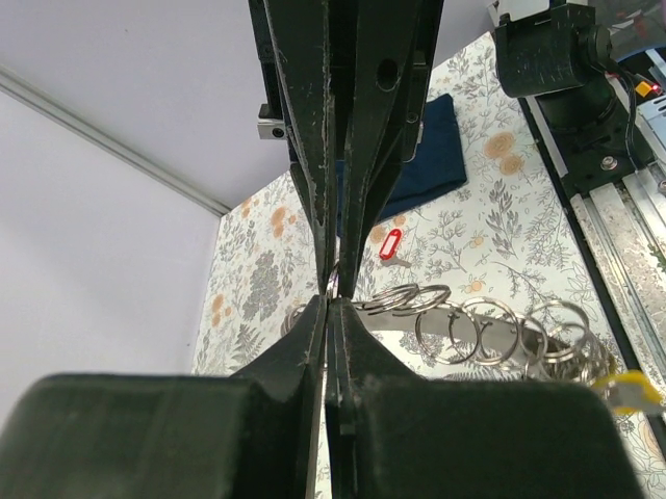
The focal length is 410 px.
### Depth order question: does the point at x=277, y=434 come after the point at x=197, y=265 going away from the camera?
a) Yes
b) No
b

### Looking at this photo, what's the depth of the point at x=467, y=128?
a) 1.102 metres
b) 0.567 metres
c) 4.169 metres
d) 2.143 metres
b

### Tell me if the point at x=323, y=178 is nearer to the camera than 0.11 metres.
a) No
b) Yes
a

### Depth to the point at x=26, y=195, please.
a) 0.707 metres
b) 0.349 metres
a

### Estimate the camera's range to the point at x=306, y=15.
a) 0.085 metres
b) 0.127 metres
b

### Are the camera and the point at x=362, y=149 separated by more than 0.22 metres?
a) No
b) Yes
a

